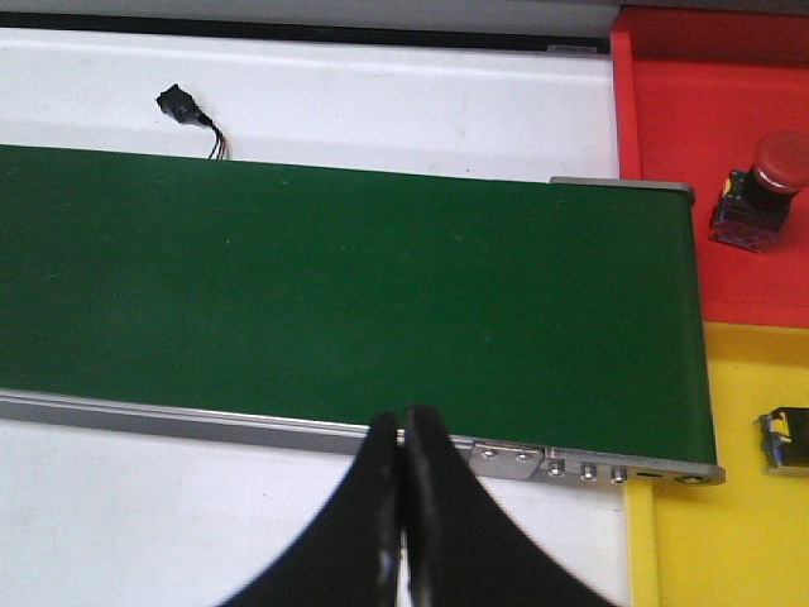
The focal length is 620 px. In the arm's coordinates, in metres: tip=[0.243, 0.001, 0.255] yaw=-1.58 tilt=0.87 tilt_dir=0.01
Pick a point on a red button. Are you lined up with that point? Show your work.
Red button: at (781, 152)
Spot straight below the gripper: (426, 575)
Gap right in the image ≈ 0.202 m
Gap up in the image ≈ 0.202 m
Image right, in the arm's axes = (cos(yaw), sin(yaw)) = (cos(-1.58), sin(-1.58)) = (-0.009, -1.000)
Image up, in the arm's axes = (-sin(yaw), cos(yaw)) = (1.000, -0.009)
Move = gap right · image right + gap up · image up = 0.202 · (-0.009, -1.000) + 0.202 · (1.000, -0.009) = (0.200, -0.204) m
Goal = tip + move = (0.243, 0.001) + (0.200, -0.204) = (0.443, -0.203) m
Length of the move = √(0.200² + (-0.204)²) = 0.286 m
Lined up (within 0.02 m)? 0.286 ≥ 0.02, so no
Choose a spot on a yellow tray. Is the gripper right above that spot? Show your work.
Yellow tray: at (726, 544)
Spot straight below the gripper: (426, 575)
Gap right in the image ≈ 0.156 m
Gap up in the image ≈ 0.012 m
Image right, in the arm's axes = (cos(yaw), sin(yaw)) = (cos(-1.58), sin(-1.58)) = (-0.009, -1.000)
Image up, in the arm's axes = (-sin(yaw), cos(yaw)) = (1.000, -0.009)
Move = gap right · image right + gap up · image up = 0.156 · (-0.009, -1.000) + 0.012 · (1.000, -0.009) = (0.011, -0.156) m
Goal = tip + move = (0.243, 0.001) + (0.011, -0.156) = (0.254, -0.155) m
Length of the move = √(0.011² + (-0.156)²) = 0.156 m
Lined up (within 0.02 m)? 0.156 ≥ 0.02, so no
